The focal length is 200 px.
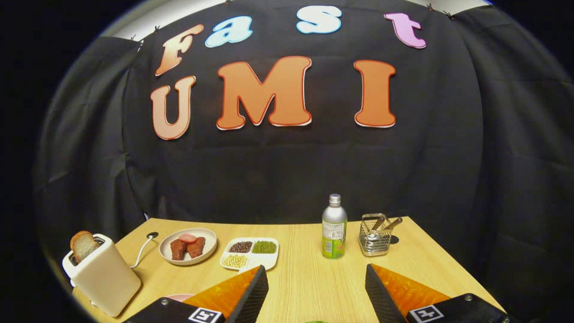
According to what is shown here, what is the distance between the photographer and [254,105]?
719 millimetres

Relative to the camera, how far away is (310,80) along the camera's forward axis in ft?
2.201

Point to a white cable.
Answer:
(141, 251)

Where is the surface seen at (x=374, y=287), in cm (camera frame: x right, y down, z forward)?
(5.6, 9.4, 9.5)

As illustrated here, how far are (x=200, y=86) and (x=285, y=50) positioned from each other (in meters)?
0.388

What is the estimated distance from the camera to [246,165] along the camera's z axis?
2.544 ft

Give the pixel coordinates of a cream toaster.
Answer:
[103, 275]

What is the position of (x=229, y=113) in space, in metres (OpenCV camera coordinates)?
(-0.229, -0.219, 0.745)

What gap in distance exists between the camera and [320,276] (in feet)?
1.215

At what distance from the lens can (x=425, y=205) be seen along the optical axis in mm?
674

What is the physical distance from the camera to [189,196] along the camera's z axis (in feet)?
2.889

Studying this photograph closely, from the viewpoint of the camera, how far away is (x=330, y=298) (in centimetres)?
29.7

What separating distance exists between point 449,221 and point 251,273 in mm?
969

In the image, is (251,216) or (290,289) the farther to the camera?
(251,216)

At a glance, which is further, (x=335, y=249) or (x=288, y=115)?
(x=288, y=115)

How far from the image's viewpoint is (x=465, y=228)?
605mm

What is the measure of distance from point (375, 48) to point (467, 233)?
3.450ft

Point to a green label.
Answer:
(333, 227)

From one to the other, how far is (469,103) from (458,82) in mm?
124

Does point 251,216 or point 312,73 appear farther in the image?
point 251,216
